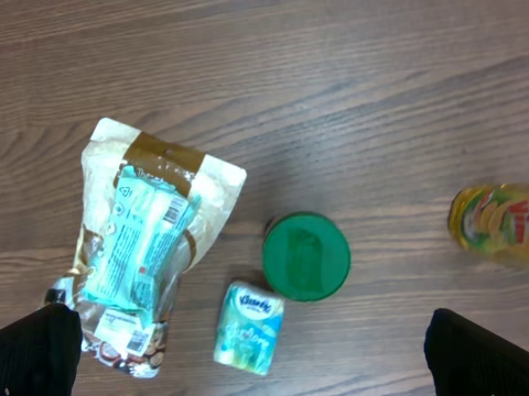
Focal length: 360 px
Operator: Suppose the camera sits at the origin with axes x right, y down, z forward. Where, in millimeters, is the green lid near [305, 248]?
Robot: (41, 36, 262)
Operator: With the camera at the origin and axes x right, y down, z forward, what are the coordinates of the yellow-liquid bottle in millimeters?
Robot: (182, 17, 231)
